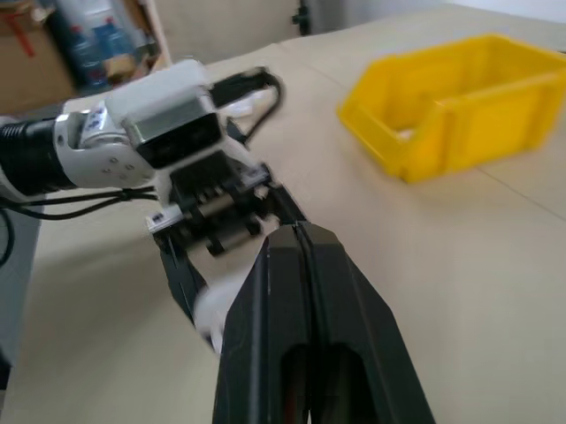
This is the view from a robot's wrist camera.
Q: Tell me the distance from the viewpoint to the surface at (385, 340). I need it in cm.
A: Roughly 6.0 centimeters.
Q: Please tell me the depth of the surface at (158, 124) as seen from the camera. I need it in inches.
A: Roughly 5.7 inches.
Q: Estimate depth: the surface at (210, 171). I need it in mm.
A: Roughly 178 millimeters.
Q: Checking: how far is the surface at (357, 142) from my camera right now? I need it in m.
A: Roughly 0.392 meters.
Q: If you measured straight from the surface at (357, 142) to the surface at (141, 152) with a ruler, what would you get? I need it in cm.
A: Roughly 28.9 centimeters.
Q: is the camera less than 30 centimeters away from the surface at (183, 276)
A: Yes.
